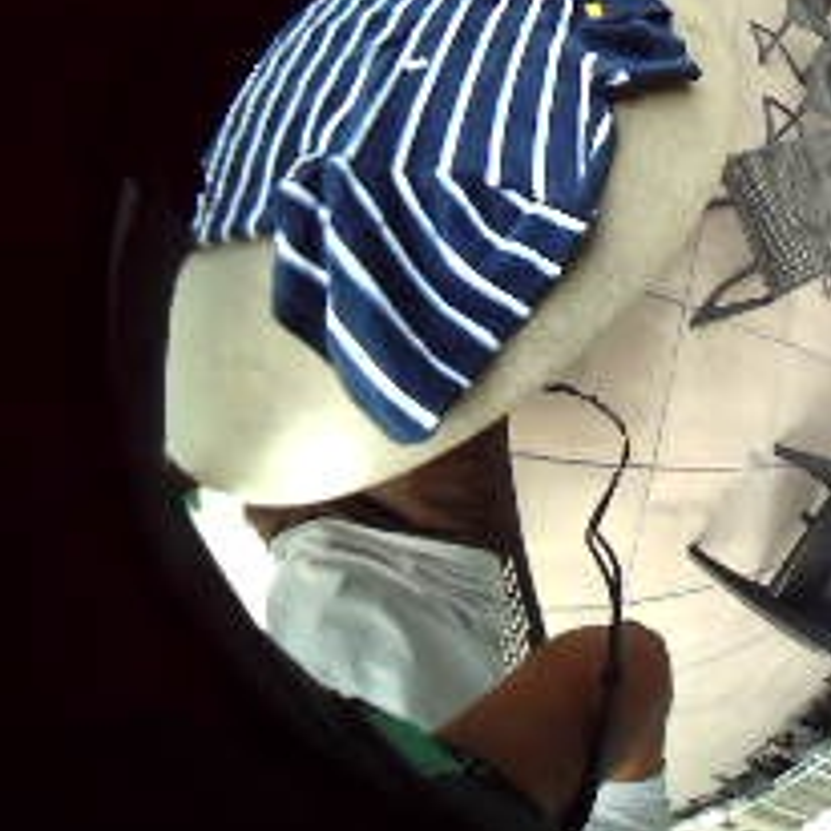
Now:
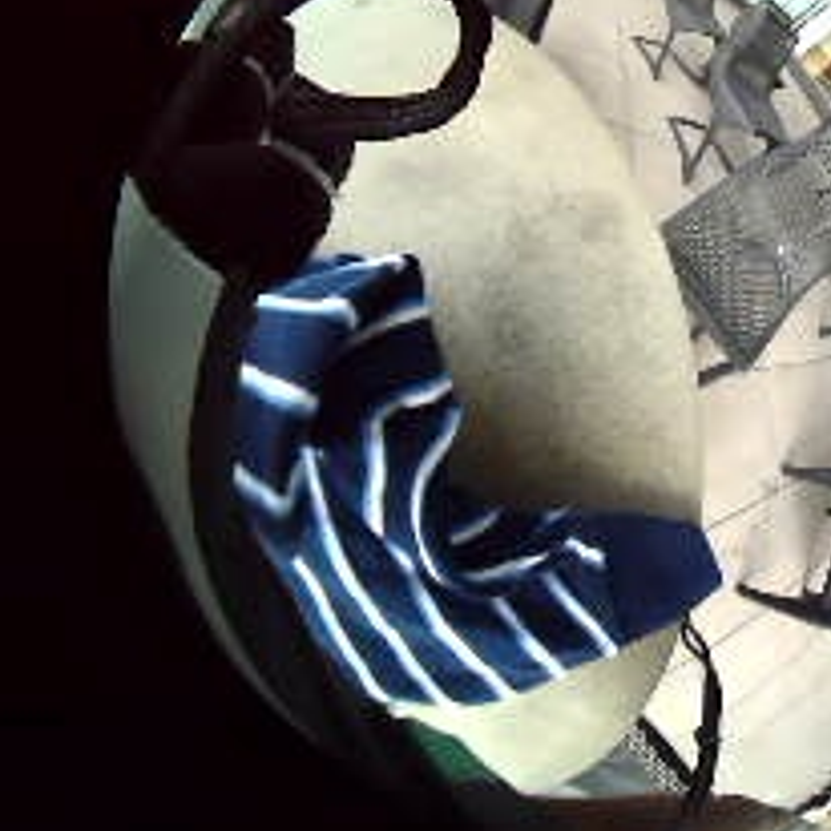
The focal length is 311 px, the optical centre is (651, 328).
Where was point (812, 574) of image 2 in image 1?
[764, 568]
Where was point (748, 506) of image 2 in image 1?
[729, 468]
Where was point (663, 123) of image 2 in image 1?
[758, 100]
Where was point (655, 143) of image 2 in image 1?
[747, 114]
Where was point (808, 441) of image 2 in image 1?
[807, 436]
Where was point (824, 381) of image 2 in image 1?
out of view
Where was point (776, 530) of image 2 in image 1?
[747, 506]
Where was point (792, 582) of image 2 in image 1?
[746, 564]
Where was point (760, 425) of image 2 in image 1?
[767, 397]
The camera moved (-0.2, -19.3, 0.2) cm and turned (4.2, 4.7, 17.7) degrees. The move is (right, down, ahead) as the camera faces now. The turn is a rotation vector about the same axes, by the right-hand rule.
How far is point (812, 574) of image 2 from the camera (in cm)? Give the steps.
Same point in image 1: (764, 568)
Lens distortion: too large to triangulate
Estimated depth ≈ 132.0 cm
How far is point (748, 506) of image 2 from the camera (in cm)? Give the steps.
Same point in image 1: (729, 468)
Lens distortion: too large to triangulate
Estimated depth ≈ 119.2 cm
